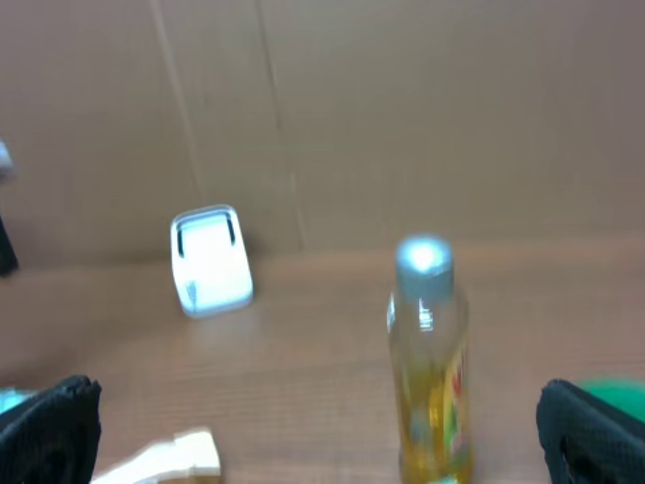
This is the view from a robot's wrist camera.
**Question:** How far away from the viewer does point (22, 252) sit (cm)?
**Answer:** 78.1 cm

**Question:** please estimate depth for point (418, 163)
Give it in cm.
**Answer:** 58.2 cm

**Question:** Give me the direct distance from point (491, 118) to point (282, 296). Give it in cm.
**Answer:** 34.4 cm

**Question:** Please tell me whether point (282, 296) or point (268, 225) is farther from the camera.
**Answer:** Point (268, 225)

